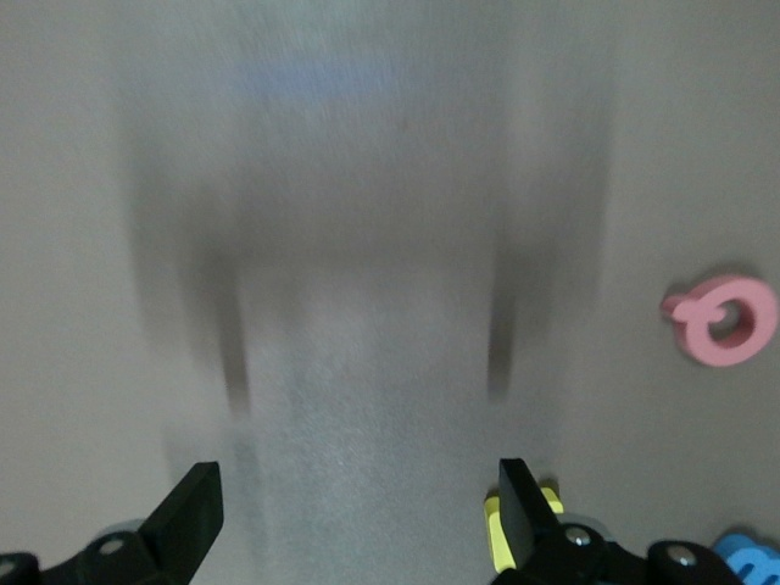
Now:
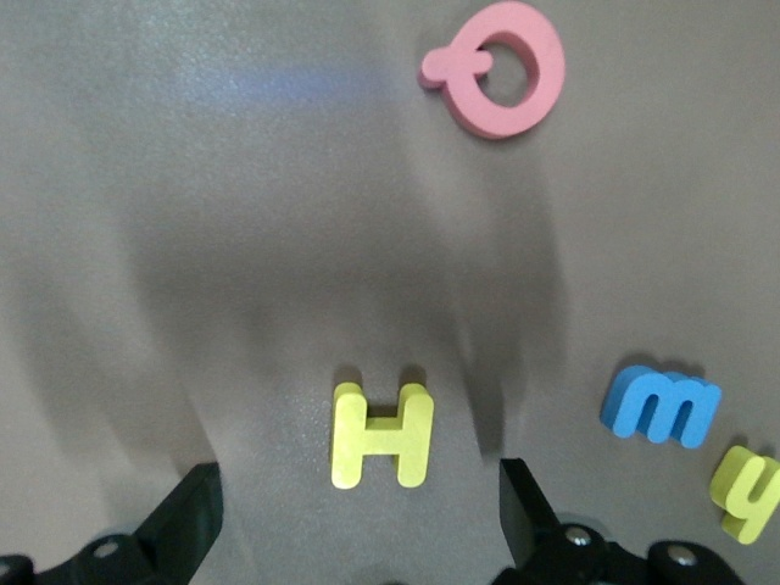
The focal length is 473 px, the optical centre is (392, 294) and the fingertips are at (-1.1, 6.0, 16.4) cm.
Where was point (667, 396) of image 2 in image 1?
[761, 567]
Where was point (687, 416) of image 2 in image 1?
out of view
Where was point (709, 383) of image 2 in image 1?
out of view
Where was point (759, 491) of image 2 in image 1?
out of view
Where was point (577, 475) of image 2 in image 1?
out of view
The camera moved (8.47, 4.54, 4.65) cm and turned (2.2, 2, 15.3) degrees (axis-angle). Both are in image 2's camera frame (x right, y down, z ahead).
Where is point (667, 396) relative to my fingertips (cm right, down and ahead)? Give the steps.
In image 1: (761, 567)
Lens distortion: small
Without the rotation = (761, 567) rotated by (-2.2, -2, -15.3) degrees = (802, 478)
Parallax in x = 802 - 667 = 135 px
Pixels from centre = 802 - 392 = 410 px
Depth = (focal length · move right - pixels from centre · move ahead) / parallax = (473 · 8.47 - 410 · 4.65) / 135 = (4006.31 - 1906.5) / 135 = 2099.81 / 135 = 15.6 cm
Right of the camera = (x - centre x) · depth / focal length = (667 - 392) · 15.6 / 473 = 9.1 cm
Down from the camera = (y - centre y) · depth / focal length = (396 - 294) · 15.6 / 473 = 3.4 cm
Offset = (right, down, depth) - fingertips = (9.1, 3.4, 15.6) - (-1.1, 6.0, 16.4) = (10.2, -2.6, -0.8) cm
Is that point where the fingertips would close? no
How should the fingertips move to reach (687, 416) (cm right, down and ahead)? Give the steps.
In image 1: out of view, so can't triangulate
Depth by eye ≈ 15.8 cm
Right of the camera = (x - centre x) · depth / focal length = (687 - 392) · 15.8 / 473 = 9.9 cm
Down from the camera = (y - centre y) · depth / focal length = (416 - 294) · 15.8 / 473 = 4.1 cm
Offset = (right, down, depth) - fingertips = (9.9, 4.1, 15.8) - (-1.1, 6.0, 16.4) = (11.0, -1.9, -0.6) cm
Is that point where the fingertips would close? no
